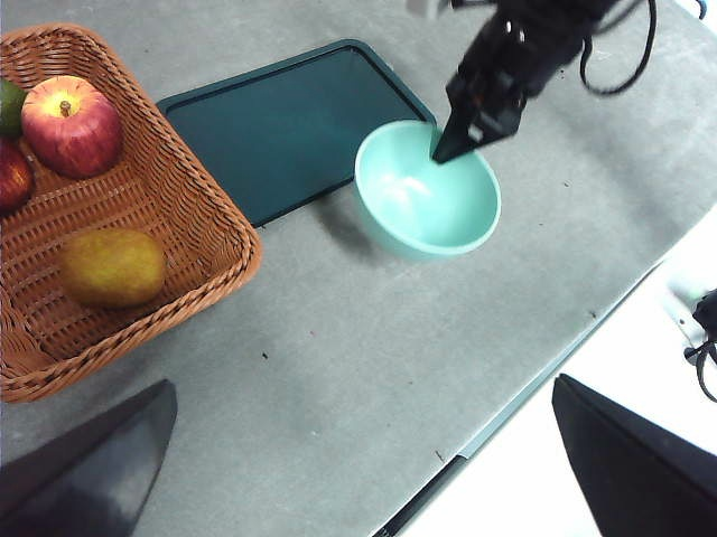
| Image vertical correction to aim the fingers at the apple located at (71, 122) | up |
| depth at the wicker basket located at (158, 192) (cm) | 43.2 |
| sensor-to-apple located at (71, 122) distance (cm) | 38.3 |
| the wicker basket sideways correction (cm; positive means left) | 17.7 |
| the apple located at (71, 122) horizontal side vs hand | left |
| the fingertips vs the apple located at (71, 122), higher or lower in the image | lower |
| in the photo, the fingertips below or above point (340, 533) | above |
